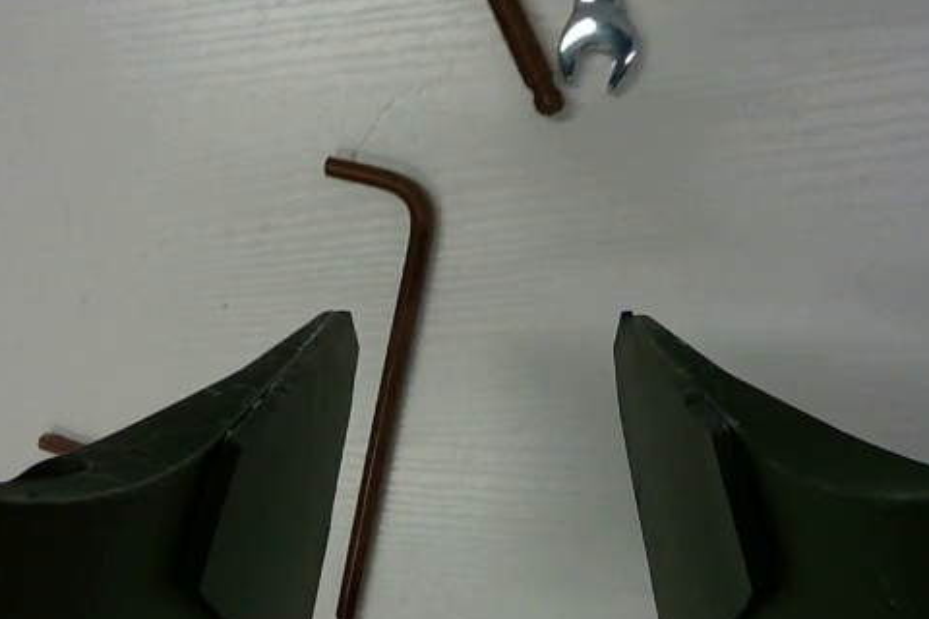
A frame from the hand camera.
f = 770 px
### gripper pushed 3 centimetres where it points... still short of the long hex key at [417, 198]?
yes

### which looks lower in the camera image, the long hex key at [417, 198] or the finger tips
the finger tips

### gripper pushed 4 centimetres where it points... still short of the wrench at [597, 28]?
yes

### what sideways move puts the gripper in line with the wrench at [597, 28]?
2.9 centimetres right

